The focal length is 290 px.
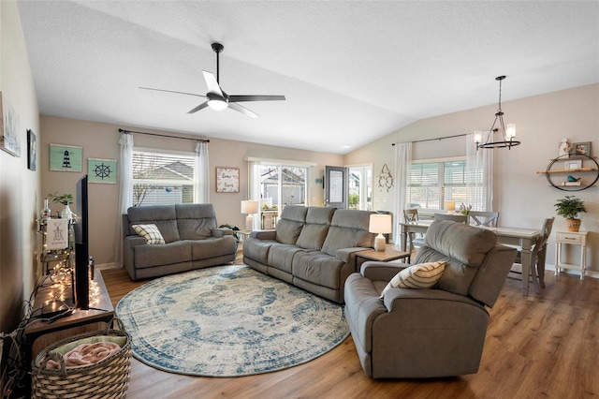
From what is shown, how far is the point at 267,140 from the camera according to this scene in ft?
21.4

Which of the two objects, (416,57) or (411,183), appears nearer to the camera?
(416,57)

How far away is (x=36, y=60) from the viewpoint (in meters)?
3.15

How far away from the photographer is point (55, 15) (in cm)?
263

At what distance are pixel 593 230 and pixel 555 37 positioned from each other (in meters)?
3.03

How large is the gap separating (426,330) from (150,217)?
437 centimetres

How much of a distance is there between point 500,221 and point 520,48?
10.2ft

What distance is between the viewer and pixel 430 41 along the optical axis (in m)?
3.19

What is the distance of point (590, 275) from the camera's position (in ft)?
14.3

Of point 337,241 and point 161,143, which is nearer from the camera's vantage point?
point 337,241

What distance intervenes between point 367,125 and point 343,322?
4716 millimetres

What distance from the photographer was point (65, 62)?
3238 millimetres

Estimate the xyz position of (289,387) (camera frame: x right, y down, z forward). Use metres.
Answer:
(-0.06, 1.22, 1.87)

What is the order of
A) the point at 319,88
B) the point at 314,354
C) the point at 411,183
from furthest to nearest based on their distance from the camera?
the point at 411,183 → the point at 319,88 → the point at 314,354

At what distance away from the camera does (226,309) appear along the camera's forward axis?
3.04m

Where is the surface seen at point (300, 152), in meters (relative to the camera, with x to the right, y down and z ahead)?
(0.04, -1.23, 7.45)

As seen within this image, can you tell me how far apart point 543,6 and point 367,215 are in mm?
2657

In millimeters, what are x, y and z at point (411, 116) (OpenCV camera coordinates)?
(2399, -1776, 6164)

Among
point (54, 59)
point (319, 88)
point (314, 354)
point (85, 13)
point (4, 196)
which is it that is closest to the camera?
point (4, 196)

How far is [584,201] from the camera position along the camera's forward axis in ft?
14.5

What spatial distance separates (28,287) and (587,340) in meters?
4.90

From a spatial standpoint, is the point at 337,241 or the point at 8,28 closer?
the point at 8,28

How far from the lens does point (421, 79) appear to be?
4.21 m
